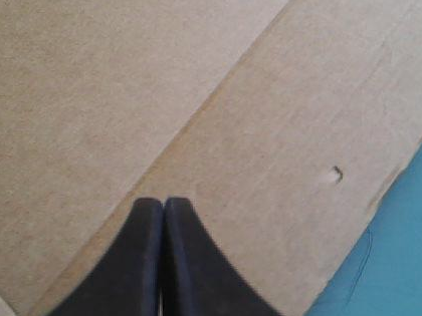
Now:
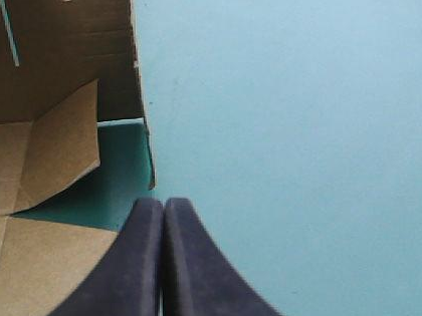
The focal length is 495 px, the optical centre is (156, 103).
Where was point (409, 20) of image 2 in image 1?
out of view
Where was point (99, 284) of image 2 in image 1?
on the gripper
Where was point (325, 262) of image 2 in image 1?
out of view
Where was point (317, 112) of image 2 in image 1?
out of view
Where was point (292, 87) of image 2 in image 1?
out of view
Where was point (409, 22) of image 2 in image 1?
out of view
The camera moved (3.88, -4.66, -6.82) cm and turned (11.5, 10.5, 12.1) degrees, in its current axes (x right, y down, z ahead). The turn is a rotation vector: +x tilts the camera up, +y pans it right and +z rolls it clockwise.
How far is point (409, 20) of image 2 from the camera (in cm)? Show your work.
Same point in image 1: out of view, so can't triangulate
Estimated depth ≈ 55.4 cm
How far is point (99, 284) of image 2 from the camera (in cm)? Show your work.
Same point in image 1: it moves with the camera, so can't triangulate
Estimated depth ≈ 8.1 cm
